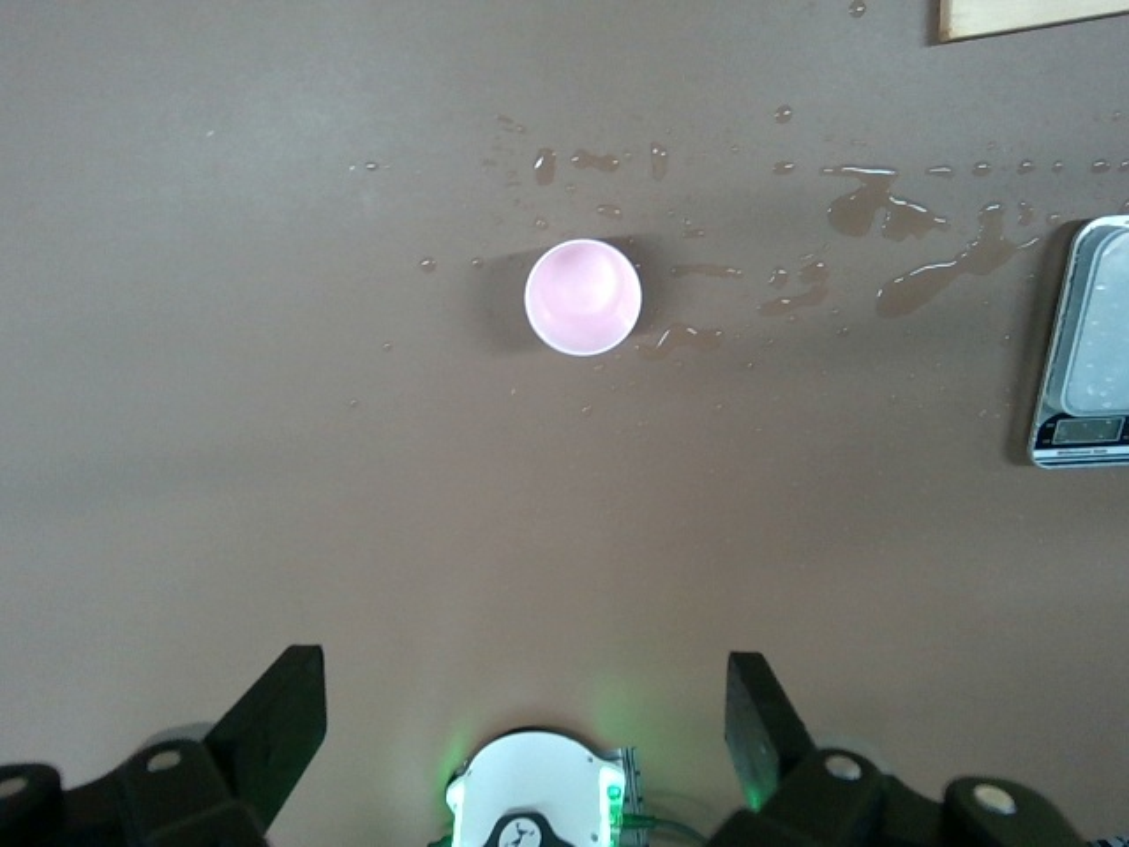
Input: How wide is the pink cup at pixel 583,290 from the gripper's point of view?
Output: I'd say 7.9 cm.
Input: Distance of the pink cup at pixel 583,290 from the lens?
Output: Close to 49.5 cm.
